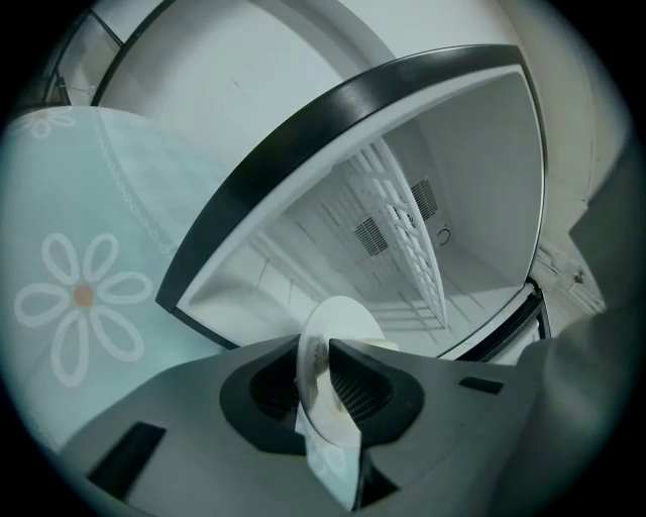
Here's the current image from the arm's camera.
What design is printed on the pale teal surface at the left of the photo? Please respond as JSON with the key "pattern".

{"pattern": "white outlined flowers, the nearest with an orange centre"}

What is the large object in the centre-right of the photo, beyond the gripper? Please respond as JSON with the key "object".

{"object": "open white box-like compartment with a dark rim and a slotted divider, resembling a small refrigerator"}

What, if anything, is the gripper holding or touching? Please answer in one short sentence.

The gripper is holding a thin, whitish, rounded object between its black ribbed fingers.

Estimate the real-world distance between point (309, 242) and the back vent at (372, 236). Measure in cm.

13.5 cm

